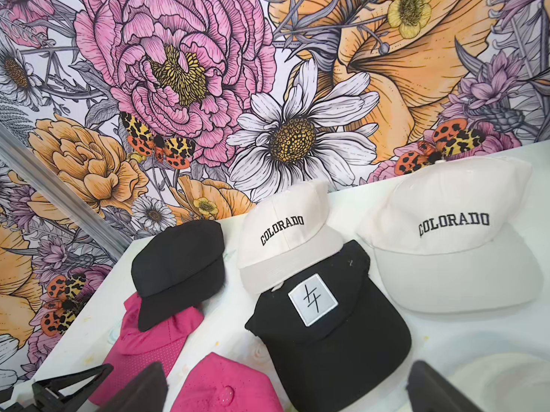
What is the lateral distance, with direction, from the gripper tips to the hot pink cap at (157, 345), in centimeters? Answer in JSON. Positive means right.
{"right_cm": -21.6}
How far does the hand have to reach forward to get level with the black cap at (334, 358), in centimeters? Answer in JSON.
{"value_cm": 13.6}
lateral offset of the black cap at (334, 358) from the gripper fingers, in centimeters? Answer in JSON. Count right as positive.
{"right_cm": 5.4}
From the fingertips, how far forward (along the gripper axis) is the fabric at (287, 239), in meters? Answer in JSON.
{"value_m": 0.310}
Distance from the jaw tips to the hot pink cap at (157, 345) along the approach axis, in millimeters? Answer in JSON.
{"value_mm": 225}
